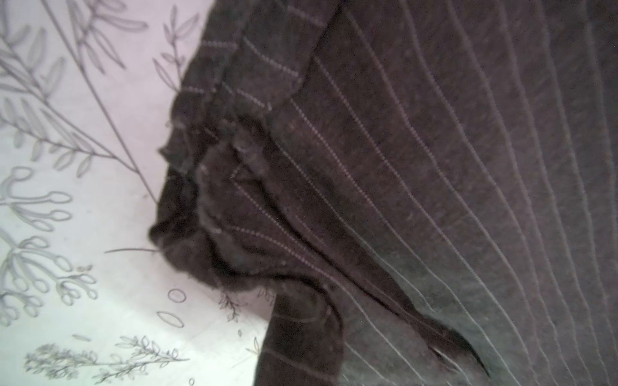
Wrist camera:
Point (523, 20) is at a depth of 5.5 cm.
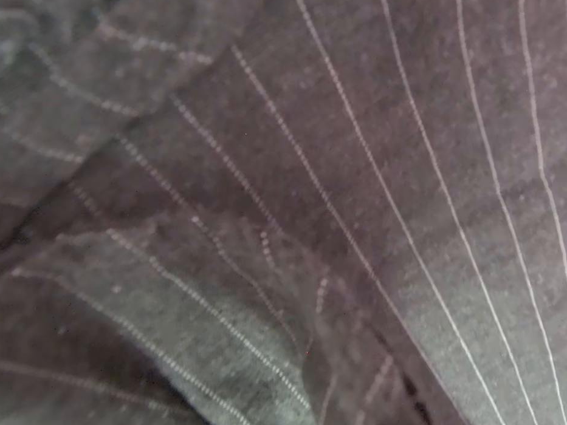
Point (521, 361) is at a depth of 12.4 cm.
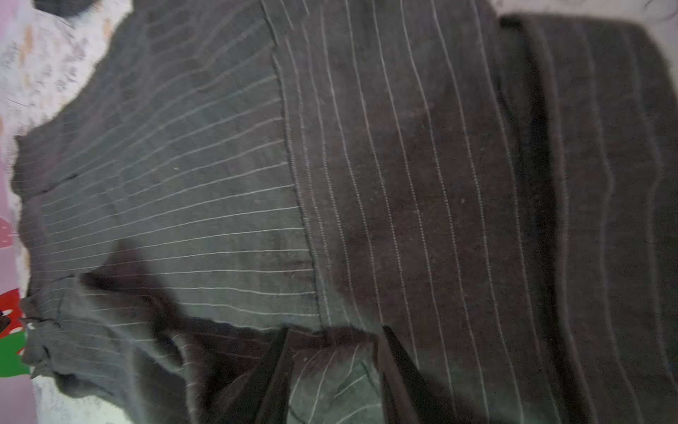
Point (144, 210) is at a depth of 21.4 cm.
